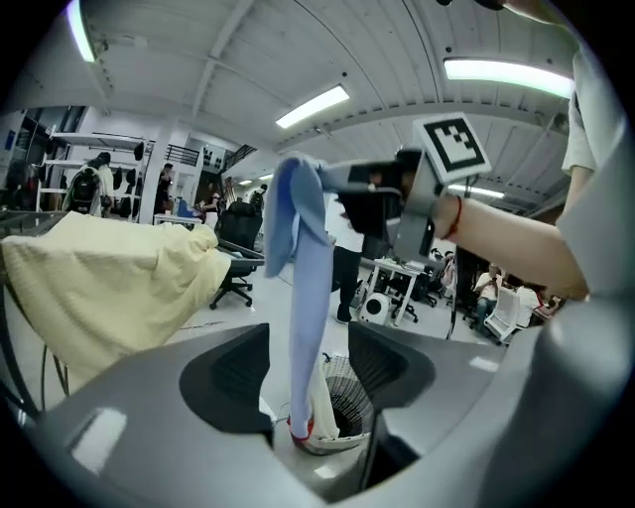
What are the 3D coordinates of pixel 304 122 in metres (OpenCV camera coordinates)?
(-0.151, -2.336, 2.218)

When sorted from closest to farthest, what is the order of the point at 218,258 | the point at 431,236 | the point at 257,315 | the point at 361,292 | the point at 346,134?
the point at 431,236 → the point at 218,258 → the point at 257,315 → the point at 361,292 → the point at 346,134

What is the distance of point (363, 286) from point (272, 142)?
3725 millimetres

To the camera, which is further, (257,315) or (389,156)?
(389,156)

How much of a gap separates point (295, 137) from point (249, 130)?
3.463ft

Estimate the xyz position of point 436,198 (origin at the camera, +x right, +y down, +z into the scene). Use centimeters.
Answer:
(10.8, -4.5, 10.5)

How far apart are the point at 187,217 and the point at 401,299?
3.908m

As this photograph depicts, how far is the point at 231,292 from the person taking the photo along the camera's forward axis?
1.710 metres

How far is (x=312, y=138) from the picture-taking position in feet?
7.965

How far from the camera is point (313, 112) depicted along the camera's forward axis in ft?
4.898

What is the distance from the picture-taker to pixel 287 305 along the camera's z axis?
1.775 metres

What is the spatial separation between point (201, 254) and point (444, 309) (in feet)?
12.725

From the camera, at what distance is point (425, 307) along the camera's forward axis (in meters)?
2.430

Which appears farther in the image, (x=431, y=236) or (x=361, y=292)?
(x=361, y=292)

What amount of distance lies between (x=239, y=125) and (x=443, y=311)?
570.7 cm

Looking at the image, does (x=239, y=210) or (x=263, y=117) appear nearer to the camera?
(x=239, y=210)

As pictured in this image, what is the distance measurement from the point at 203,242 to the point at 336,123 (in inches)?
110.40

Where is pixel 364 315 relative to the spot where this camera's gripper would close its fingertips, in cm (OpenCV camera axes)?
(60.9, 70.7, 152.8)

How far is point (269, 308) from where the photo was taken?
1.608 m

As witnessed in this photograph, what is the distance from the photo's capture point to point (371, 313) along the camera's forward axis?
159.0 centimetres

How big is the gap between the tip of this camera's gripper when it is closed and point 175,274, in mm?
281

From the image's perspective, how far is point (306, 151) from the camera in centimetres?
329.8

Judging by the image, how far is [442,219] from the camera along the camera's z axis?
12.7 centimetres

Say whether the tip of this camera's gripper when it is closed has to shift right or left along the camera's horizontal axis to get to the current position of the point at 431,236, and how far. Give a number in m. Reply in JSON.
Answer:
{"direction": "right", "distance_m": 0.118}

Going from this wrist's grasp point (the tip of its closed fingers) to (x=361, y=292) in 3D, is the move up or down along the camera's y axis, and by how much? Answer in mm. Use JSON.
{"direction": "down", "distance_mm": 523}

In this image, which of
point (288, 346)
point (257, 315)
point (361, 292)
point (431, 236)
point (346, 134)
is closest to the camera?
point (431, 236)

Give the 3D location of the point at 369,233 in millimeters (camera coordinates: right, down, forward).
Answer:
(77, -24, 194)
